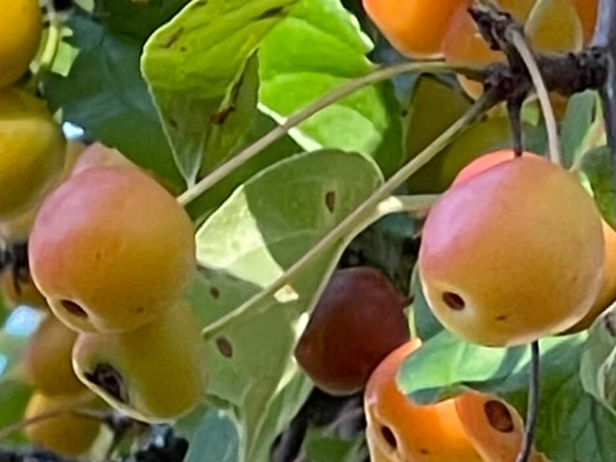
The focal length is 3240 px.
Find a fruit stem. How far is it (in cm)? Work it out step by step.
Position in the image: (307, 115)
Edge pixels: (177, 198), (471, 67)
Span in pixels = sqrt((471 - 177)^2 + (198 - 67)^2) = 322 px
Physical span ≈ 3.7 cm
Depth = focal length * physical span / span in pixels = 3240 * 3.7 / 322 = 37.2 cm
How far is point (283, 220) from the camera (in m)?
0.408
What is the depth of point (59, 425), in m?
0.551
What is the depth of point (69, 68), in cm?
46.0
